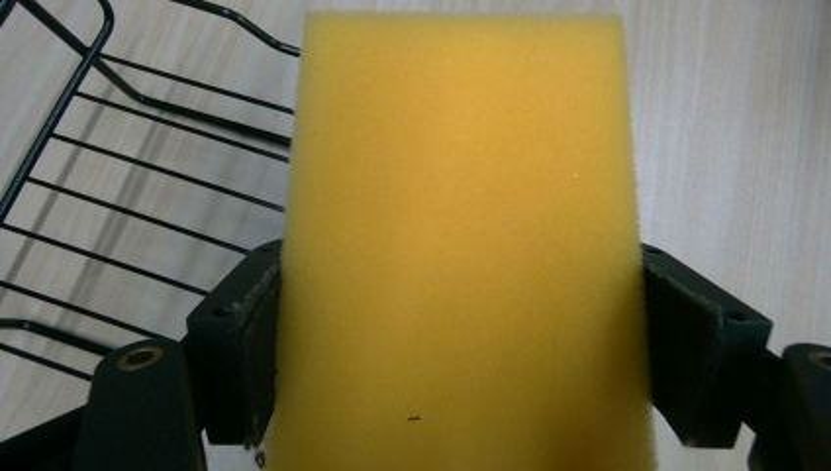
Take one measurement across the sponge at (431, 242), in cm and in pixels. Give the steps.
True size ≈ 6.8 cm
Endpoints: (285, 242), (637, 242)
Apparent size = 637 - 285 = 352 px
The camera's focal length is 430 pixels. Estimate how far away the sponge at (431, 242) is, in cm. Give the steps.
Depth = focal length · true size / apparent size = 430 · 6.8 / 352 = 8.3 cm
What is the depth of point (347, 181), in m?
0.081
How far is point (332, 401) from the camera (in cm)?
7.5
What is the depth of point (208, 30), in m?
0.197
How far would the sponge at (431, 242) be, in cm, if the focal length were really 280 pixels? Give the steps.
Depth = focal length · true size / apparent size = 280 · 6.8 / 352 = 5.4 cm
